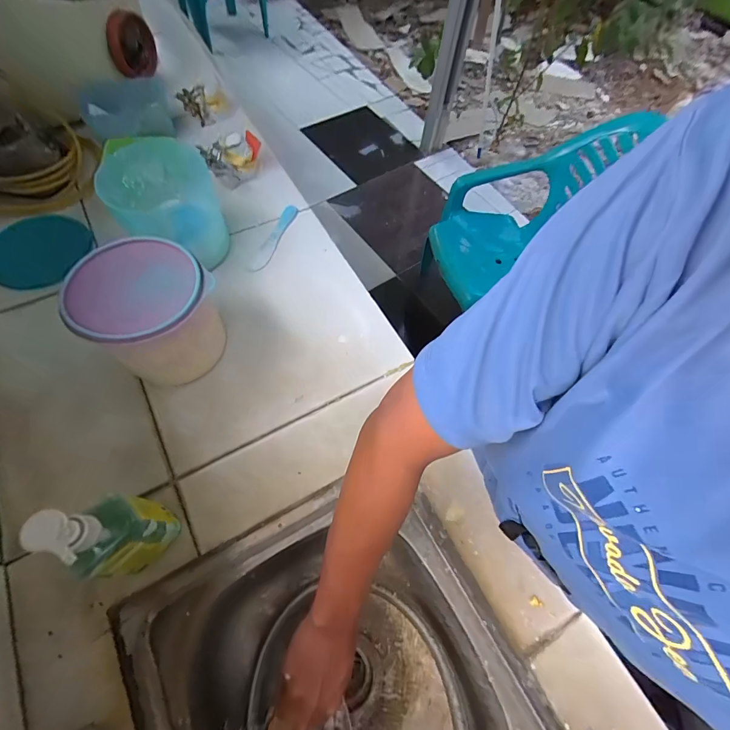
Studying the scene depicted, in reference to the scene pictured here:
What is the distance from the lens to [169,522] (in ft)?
1.526

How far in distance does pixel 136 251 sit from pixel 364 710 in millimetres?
693

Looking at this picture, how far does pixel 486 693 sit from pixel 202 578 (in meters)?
0.386

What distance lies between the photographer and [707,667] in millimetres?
208

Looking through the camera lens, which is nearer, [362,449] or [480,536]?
[362,449]

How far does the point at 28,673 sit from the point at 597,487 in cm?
60.6

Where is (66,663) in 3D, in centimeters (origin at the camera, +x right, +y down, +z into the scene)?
(-33.7, 33.7, 42.1)

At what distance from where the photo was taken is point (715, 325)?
0.516 feet

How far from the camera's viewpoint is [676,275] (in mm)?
160

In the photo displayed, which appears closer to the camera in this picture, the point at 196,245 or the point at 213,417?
the point at 213,417

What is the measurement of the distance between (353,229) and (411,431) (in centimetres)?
164.1

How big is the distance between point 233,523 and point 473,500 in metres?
0.328

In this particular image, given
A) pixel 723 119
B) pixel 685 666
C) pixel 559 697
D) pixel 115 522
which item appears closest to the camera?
pixel 723 119

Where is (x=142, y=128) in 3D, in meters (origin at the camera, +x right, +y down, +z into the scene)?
(-0.484, -0.513, 0.810)

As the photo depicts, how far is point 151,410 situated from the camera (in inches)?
21.45

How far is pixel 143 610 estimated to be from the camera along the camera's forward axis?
451mm

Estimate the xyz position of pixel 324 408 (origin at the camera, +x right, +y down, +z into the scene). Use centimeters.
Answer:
(-6.2, 6.7, 56.7)

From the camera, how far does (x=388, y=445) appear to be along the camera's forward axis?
0.303m

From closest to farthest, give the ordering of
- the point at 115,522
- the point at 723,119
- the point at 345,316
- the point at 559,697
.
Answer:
the point at 723,119, the point at 115,522, the point at 559,697, the point at 345,316

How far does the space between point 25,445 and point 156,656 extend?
316mm

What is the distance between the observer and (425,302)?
5.961ft

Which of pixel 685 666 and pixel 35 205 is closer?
pixel 685 666

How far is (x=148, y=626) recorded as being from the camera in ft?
1.460
